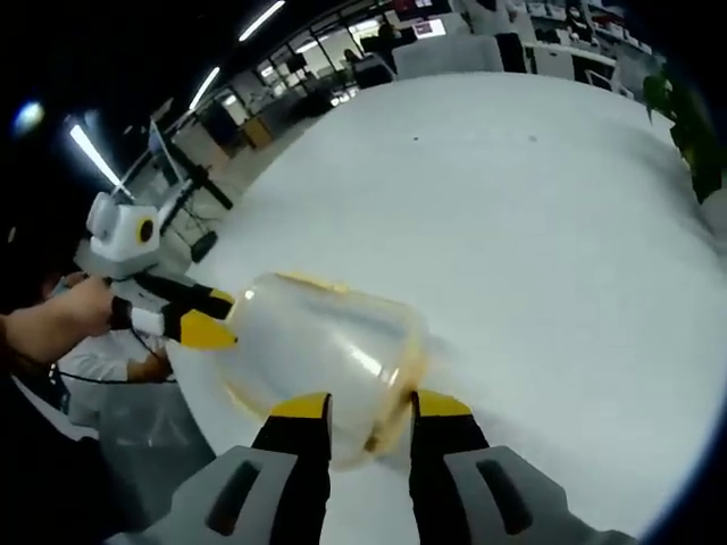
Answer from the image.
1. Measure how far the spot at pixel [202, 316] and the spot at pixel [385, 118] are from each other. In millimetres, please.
578 mm
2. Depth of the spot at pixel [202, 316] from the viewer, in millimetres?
164 mm
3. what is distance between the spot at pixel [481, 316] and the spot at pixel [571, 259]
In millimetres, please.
113 mm
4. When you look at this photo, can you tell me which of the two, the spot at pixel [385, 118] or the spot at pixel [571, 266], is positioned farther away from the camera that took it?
The spot at pixel [385, 118]
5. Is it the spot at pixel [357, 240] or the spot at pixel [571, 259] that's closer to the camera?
The spot at pixel [571, 259]
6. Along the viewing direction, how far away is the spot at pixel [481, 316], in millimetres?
186 mm
